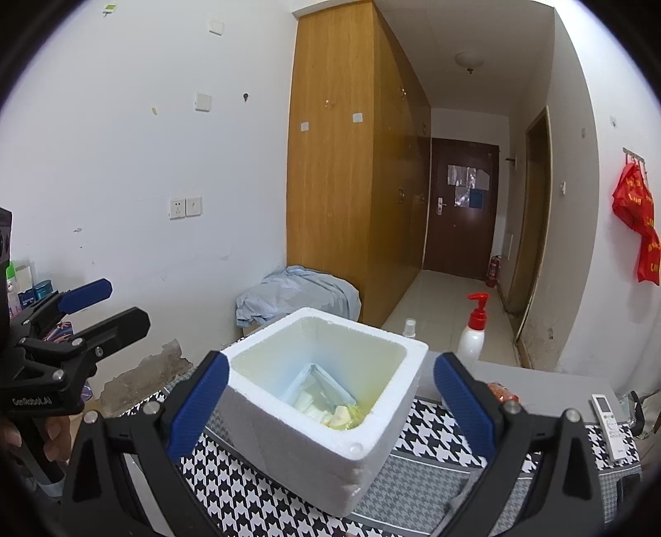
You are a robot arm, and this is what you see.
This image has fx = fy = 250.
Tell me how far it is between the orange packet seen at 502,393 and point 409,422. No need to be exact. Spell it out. Seven inches.
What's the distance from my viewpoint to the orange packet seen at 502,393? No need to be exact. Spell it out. Thirteen inches.
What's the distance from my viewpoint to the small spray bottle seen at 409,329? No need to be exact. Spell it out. Fifteen inches.
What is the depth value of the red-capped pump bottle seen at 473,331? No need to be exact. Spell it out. Thirteen inches.
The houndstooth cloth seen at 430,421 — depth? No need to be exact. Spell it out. Thirteen inches.
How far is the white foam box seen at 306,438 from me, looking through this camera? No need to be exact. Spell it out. Six inches.
